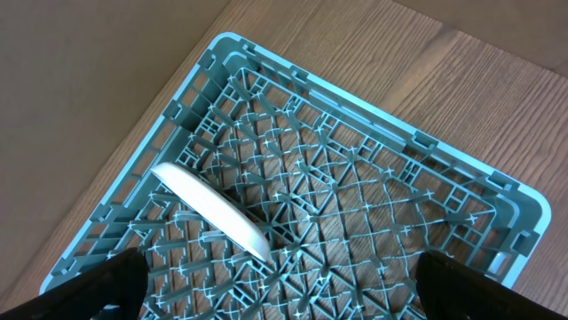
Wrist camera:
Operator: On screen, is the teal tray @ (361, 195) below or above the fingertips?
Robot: above
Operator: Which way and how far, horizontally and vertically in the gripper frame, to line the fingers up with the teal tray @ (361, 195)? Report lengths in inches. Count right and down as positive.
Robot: 4.7, 6.3
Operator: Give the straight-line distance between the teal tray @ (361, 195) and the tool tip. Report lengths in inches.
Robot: 14.3
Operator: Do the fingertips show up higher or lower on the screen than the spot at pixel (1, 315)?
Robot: higher
